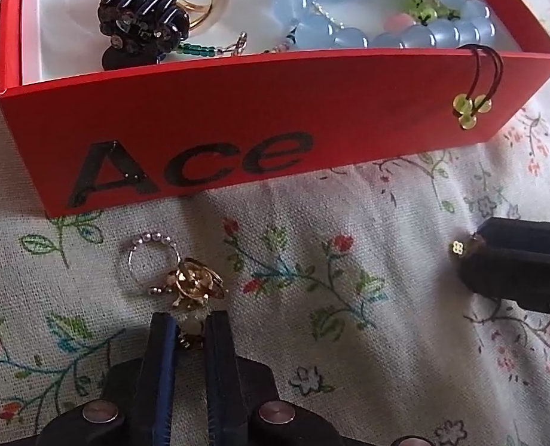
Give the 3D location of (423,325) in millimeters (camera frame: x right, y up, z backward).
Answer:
(47, -31, -130)

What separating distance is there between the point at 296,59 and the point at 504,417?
0.414 feet

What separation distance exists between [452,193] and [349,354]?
2.97 inches

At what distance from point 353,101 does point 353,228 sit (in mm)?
43

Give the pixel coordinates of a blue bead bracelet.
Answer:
(381, 3)

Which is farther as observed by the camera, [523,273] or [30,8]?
[523,273]

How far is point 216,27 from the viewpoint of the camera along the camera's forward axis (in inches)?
4.60

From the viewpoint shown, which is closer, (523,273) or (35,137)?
(35,137)

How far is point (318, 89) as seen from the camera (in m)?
0.101

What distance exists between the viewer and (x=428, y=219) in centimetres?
14.9

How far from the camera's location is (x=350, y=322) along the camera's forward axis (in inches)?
4.99

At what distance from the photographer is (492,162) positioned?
174 millimetres

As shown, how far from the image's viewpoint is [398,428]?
115 millimetres

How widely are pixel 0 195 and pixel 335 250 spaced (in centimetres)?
10.2

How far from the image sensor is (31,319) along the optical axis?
0.333ft

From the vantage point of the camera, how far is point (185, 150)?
0.355ft

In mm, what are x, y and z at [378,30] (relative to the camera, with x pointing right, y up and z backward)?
(36, 62, -132)

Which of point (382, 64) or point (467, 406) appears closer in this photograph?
point (382, 64)
